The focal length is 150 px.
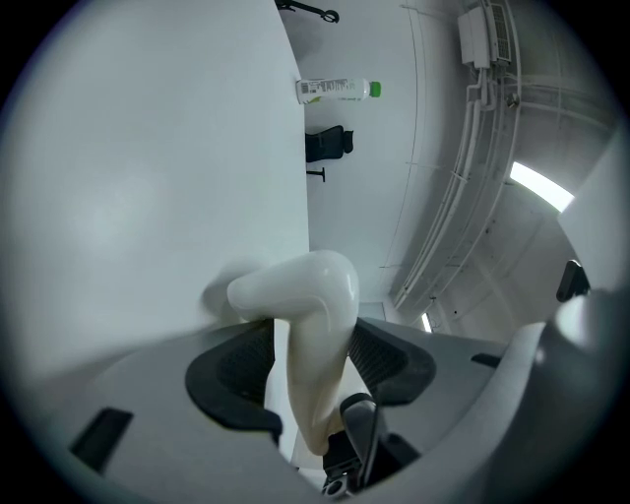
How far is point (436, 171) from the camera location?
1936 millimetres

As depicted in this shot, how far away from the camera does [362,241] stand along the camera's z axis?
312.7cm

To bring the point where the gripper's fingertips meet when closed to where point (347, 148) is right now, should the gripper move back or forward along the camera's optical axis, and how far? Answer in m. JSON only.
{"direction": "forward", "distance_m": 1.709}

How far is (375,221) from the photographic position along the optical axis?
2.766 m

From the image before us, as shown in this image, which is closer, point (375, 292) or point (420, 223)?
point (420, 223)

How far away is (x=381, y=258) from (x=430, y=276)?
5.031 feet

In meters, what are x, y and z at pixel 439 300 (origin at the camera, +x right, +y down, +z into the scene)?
(3.164, 1.256, 2.997)

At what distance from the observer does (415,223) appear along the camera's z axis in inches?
106.47

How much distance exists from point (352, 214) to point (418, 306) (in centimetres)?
362.9

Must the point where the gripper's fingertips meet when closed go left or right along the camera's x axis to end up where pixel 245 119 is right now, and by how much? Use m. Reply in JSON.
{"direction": "left", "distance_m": 0.077}

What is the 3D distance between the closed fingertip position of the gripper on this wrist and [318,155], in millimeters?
2239

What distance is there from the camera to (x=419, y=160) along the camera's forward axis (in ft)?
6.157

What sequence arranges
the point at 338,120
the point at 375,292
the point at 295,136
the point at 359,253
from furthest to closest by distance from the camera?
the point at 375,292 > the point at 359,253 > the point at 338,120 > the point at 295,136

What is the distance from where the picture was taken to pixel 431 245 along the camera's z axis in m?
2.456

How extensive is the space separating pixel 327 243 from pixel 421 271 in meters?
2.180

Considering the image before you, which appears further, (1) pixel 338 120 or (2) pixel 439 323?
(2) pixel 439 323

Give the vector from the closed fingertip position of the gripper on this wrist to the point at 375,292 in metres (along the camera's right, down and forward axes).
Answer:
(1.999, 1.315, 4.454)

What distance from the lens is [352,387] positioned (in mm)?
2808

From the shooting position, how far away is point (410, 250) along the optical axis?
321.6 centimetres

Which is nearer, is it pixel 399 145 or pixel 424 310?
pixel 399 145

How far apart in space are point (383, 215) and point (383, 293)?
306.5 centimetres

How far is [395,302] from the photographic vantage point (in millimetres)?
4065

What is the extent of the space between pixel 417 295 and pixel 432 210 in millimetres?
2744

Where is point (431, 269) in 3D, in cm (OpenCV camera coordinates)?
(298.2, 46.1, 318.9)

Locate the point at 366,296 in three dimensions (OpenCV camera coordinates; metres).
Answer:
(1.775, 1.549, 4.753)

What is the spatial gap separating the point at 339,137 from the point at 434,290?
415.7 centimetres

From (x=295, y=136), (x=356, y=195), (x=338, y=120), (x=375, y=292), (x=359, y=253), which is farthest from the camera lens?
(x=375, y=292)
